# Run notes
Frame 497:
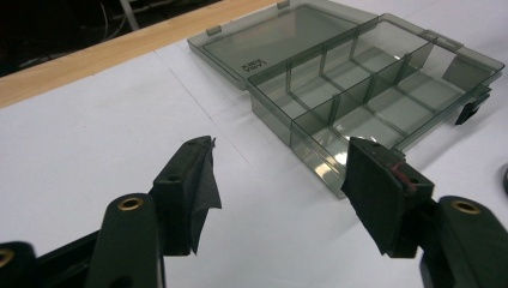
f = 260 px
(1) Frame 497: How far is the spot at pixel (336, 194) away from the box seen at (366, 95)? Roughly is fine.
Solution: 0.11 m
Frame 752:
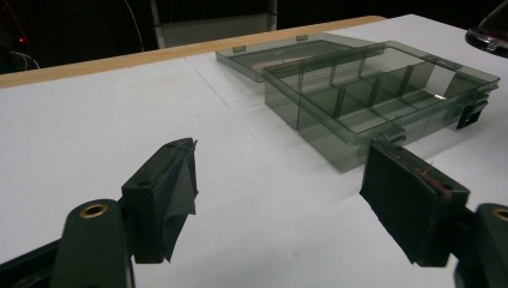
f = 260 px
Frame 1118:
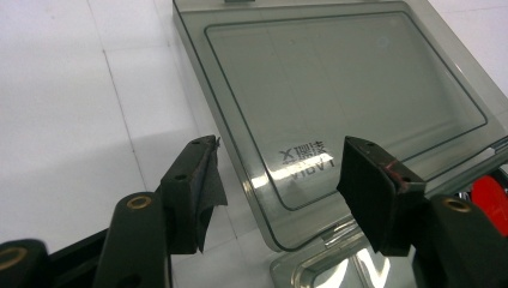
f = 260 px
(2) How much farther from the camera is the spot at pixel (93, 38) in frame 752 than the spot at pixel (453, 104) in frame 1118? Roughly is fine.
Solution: 1.17 m
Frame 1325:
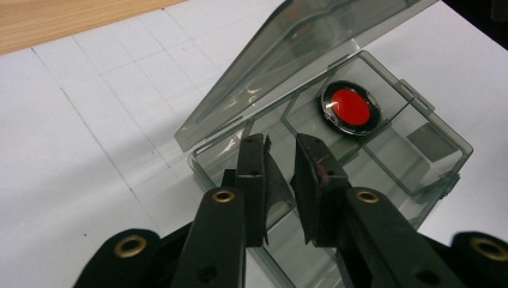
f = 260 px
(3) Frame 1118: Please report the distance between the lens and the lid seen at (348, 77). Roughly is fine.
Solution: 0.17 m
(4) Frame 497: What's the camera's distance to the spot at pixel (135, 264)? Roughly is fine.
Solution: 0.05 m
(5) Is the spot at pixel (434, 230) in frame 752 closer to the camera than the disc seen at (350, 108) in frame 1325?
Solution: yes
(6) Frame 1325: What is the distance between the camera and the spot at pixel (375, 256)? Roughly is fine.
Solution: 0.05 m
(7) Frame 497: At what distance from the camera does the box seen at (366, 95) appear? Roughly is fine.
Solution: 0.25 m
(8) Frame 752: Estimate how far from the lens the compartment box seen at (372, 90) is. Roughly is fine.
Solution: 0.27 m
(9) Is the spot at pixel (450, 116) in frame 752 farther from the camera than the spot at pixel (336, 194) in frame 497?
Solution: yes
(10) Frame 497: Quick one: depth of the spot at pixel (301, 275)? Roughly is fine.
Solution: 0.17 m
